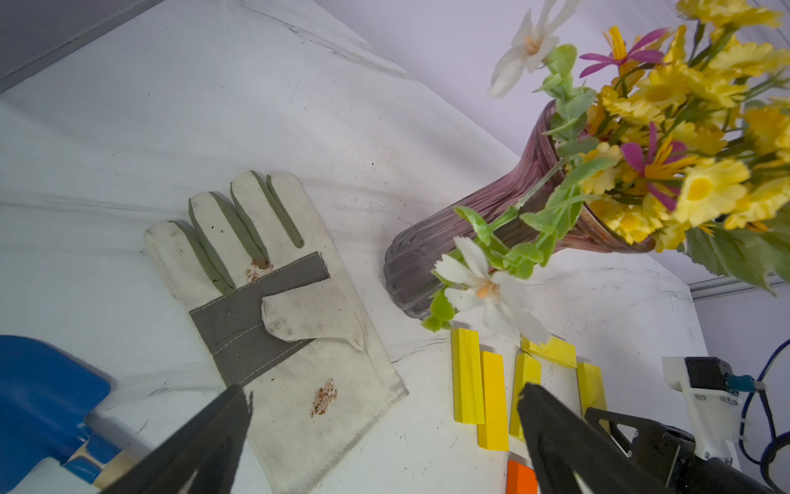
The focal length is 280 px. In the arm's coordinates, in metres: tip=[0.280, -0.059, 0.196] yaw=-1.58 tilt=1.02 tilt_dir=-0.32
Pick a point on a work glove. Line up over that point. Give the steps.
Work glove: pixel (274, 291)
Where the gripper would land: (294, 400)
Error right in the picture ≈ -0.033 m
Error up in the picture ≈ 0.085 m
Picture right, in the arm's axes = (cos(yaw), sin(yaw)) = (cos(-1.58), sin(-1.58)) = (-0.009, -1.000)
Picture up, in the arm's axes = (-sin(yaw), cos(yaw)) = (1.000, -0.009)
Move = error right * picture right + error up * picture up = -0.033 * (-0.009, -1.000) + 0.085 * (1.000, -0.009) = (0.085, 0.032) m
Goal = tip + move = (0.280, -0.059) + (0.085, 0.032) = (0.365, -0.027) m
Distance to move = sqrt(0.085^2 + 0.032^2) = 0.091 m
Already lined up (within 0.02 m)? 0.091 >= 0.02, so no
